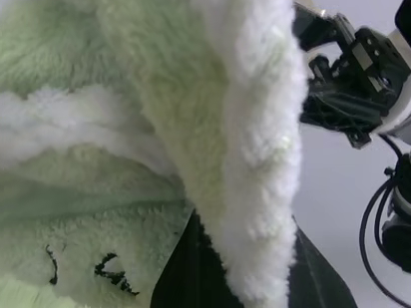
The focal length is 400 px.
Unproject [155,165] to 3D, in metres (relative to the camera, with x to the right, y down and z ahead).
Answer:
(-0.011, 0.002, 0.084)

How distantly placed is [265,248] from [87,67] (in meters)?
0.06

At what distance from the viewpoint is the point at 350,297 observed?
0.211 feet

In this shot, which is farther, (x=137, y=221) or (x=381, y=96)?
(x=381, y=96)

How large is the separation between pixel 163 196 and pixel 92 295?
0.123ft

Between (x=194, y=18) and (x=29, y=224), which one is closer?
(x=194, y=18)

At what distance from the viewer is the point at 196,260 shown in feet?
0.21

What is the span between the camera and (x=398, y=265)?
41.1 centimetres

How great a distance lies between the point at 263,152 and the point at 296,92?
0.40 inches

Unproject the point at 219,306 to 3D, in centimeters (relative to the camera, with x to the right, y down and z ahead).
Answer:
(0.2, 2.3, 6.0)

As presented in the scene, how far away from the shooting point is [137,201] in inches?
3.56

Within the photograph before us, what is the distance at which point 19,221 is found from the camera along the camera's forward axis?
10.4 centimetres

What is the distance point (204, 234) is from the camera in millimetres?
68

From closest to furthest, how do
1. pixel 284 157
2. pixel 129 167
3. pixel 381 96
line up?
1. pixel 284 157
2. pixel 129 167
3. pixel 381 96

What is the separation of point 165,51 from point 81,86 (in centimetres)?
2.9

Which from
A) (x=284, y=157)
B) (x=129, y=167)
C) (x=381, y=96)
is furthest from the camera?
(x=381, y=96)

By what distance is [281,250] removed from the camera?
2.46 inches

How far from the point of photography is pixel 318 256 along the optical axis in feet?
0.22

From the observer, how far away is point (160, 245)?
3.51 inches

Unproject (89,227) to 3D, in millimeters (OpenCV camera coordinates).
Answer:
(-29, 19, 98)

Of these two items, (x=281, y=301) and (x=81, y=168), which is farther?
(x=81, y=168)

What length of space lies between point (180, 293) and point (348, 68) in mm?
224
